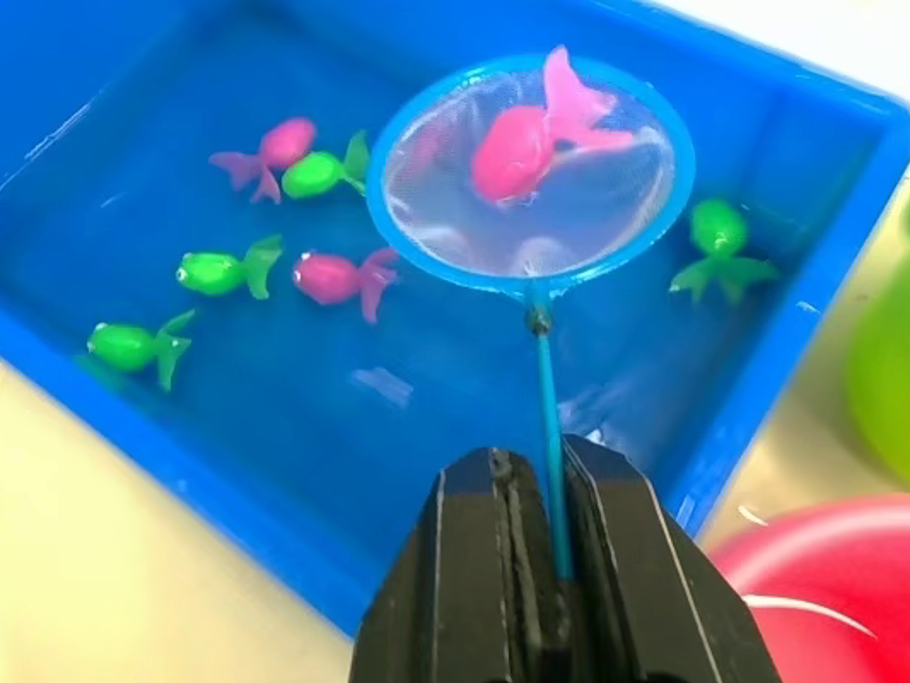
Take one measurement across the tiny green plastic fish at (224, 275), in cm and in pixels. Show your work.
Actual size ≈ 3.1 cm
Endpoints: (185, 284), (272, 266)
Size in pixels = √((272 - 185)² + (284 - 266)²) = 89 px
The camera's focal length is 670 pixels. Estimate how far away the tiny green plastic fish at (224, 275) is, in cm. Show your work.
Distance from the camera = focal length × actual size / size in pixels = 670 × 3.1 / 89 = 23.3 cm
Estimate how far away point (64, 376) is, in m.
0.167
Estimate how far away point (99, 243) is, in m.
0.251
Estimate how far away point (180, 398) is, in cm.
22.9
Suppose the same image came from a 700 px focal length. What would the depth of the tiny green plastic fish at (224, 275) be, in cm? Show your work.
Distance from the camera = focal length × actual size / size in pixels = 700 × 3.1 / 89 = 24.4 cm
